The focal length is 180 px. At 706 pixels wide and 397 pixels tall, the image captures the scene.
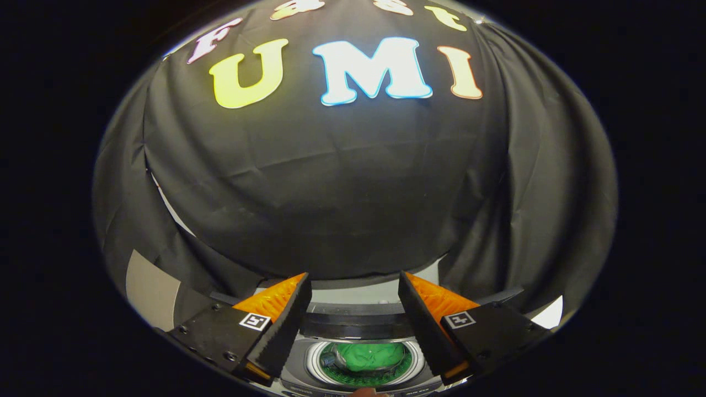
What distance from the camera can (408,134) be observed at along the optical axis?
53.9 cm

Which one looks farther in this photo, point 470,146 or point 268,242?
point 268,242

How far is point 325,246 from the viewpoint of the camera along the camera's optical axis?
818 mm

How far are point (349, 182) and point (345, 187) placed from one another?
0.099 ft

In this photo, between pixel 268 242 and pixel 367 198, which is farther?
pixel 268 242

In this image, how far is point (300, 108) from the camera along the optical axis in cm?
47.9

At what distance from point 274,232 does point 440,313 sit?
806 millimetres

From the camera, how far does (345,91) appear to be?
0.45 meters

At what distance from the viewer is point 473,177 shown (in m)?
0.68

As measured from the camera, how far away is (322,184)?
0.63m

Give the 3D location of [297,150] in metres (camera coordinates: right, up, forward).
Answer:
(-0.203, 0.214, 0.559)

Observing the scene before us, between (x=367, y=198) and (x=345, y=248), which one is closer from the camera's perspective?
(x=367, y=198)

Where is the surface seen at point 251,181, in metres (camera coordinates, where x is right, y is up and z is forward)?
(-0.406, 0.110, 0.602)

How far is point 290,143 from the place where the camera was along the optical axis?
0.54 meters

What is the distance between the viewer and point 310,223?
73.1 centimetres

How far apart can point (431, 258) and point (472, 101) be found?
1.01 meters

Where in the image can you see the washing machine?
(364, 366)

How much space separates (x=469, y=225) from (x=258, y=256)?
1156 mm
